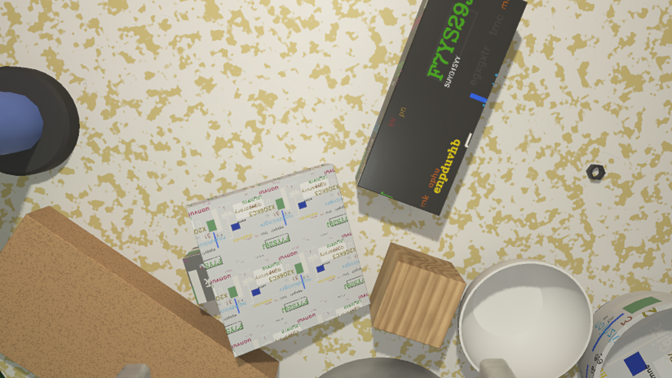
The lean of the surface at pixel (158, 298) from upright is 1 deg.
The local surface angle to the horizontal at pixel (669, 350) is 0 deg.
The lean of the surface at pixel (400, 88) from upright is 89 deg.
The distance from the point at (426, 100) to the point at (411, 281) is 14.2 centimeters.
